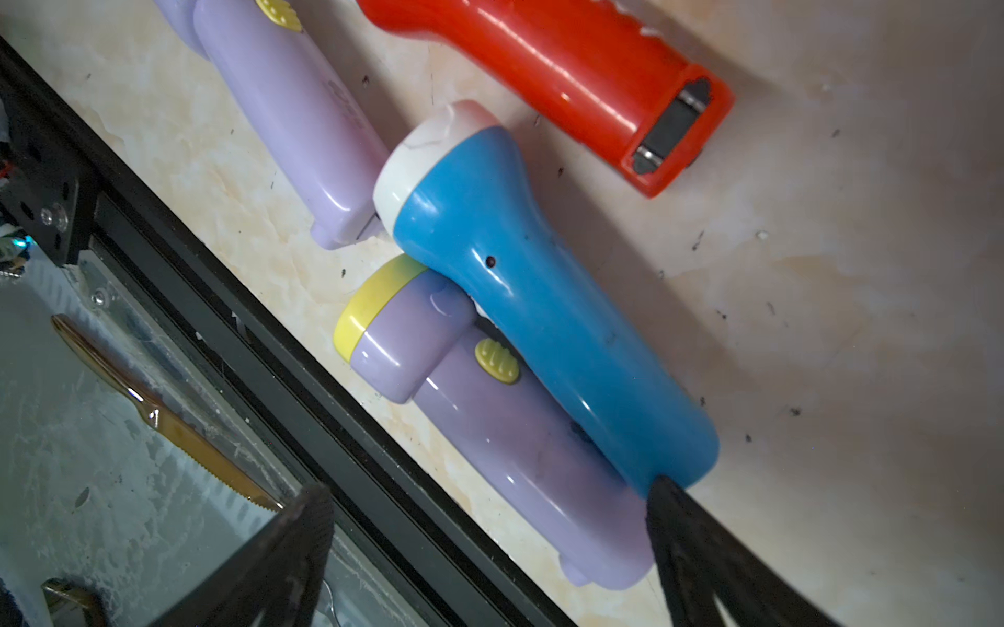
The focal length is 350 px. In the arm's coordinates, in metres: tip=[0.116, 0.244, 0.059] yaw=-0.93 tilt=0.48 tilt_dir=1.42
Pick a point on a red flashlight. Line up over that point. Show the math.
Red flashlight: pixel (597, 72)
Spot straight below the gripper: (508, 469)
Offset right in the picture ≈ 0.023 m
Offset up in the picture ≈ 0.103 m
Picture right, in the arm's axes = (cos(yaw), sin(yaw)) = (cos(-0.93), sin(-0.93)) = (0.598, -0.802)
Picture up, in the arm's axes = (-sin(yaw), cos(yaw)) = (0.802, 0.598)
Move = offset right × picture right + offset up × picture up = 0.023 × (0.598, -0.802) + 0.103 × (0.802, 0.598) = (0.096, 0.043) m
Target = tip + move = (0.116, 0.244) + (0.096, 0.043) = (0.212, 0.287) m
Distance to move = √(0.096² + 0.043²) = 0.105 m
Lined up before moving (within 0.02 m)? 0.105 ≥ 0.02, so no
